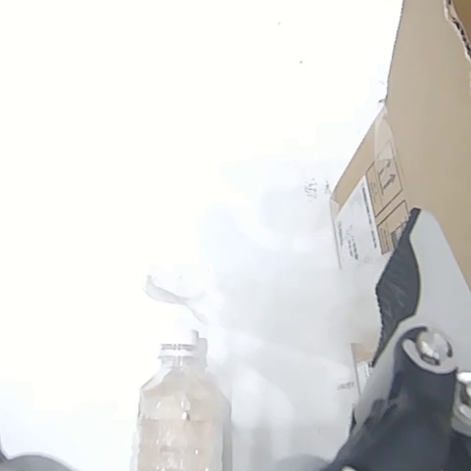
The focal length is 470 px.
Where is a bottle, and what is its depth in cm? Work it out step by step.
Position in the image: (176, 422)
Opposite edges: (137, 412), (229, 412)
Span in pixels = 229 - 137 = 92 px
True span ≈ 6.8 cm
Depth = focal length · true span / span in pixels = 470 · 6.8 / 92 = 34.7 cm
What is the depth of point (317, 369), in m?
0.366
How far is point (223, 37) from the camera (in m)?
0.491
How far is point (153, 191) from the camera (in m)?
0.430
